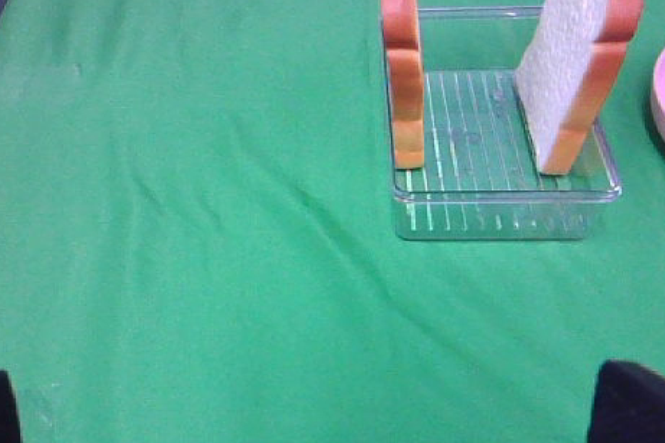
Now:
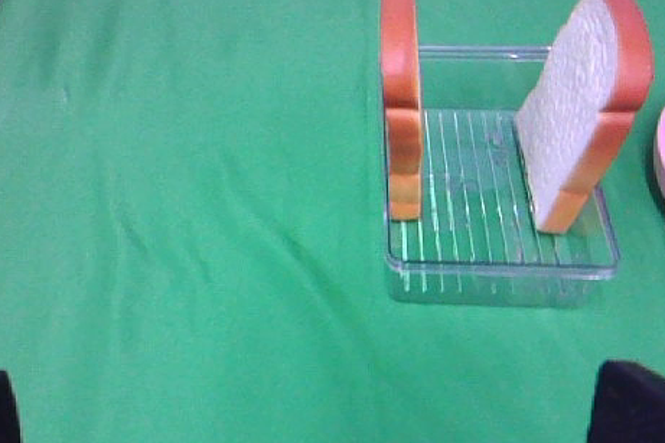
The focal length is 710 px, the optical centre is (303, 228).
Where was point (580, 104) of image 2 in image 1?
[575, 41]
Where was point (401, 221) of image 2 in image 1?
[406, 169]
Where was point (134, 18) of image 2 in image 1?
[142, 1]
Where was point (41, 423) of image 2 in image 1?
[61, 361]
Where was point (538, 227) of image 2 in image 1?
[540, 170]
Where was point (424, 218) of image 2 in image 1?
[429, 167]
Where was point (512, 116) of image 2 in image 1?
[511, 73]
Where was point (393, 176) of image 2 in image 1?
[396, 122]
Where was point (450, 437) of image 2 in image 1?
[462, 362]
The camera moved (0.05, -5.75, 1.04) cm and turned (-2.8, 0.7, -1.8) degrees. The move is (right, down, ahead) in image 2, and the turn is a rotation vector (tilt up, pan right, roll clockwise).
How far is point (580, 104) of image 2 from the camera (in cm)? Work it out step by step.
Same point in image 1: (575, 41)
Lens distortion: small
With the camera's turn undone = (575, 41) rotated by (2.8, -0.7, 1.8) degrees = (575, 13)
Parallax in y = 13 − 104 = -91 px
Pixels from centre = 13 − 228 = -215 px
Depth = (focal length × move down − pixels from centre × move ahead) / parallax = (710 × (-5.75) − (-215) × 1.04) / (-91) = (-4082.5 − (-223.6)) / (-91) = -3858.9 / (-91) = 42.4 cm
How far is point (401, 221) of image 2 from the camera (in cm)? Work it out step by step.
Same point in image 1: (406, 169)
Lens distortion: small
With the camera's turn undone = (406, 169) rotated by (2.8, -0.7, 1.8) degrees = (400, 137)
Parallax in y = 137 − 221 = -84 px
Pixels from centre = 137 − 228 = -91 px
Depth = (focal length × move down − pixels from centre × move ahead) / parallax = (710 × (-5.75) − (-91) × 1.04) / (-84) = (-4082.5 − (-94.64)) / (-84) = -3987.86 / (-84) = 47.5 cm
